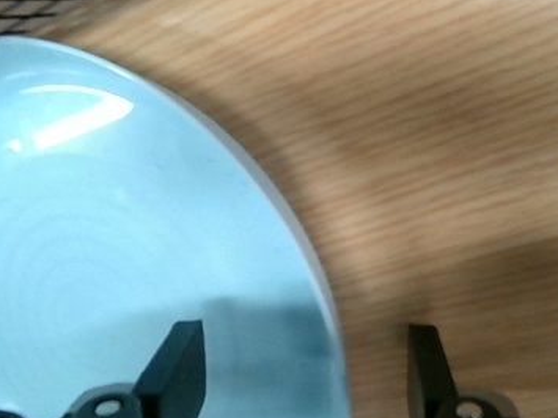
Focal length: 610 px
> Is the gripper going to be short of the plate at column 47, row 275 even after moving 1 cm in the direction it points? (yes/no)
yes
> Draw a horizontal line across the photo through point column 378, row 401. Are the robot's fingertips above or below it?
above
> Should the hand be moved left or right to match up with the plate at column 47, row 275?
left
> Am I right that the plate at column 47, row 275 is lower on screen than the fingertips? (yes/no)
no
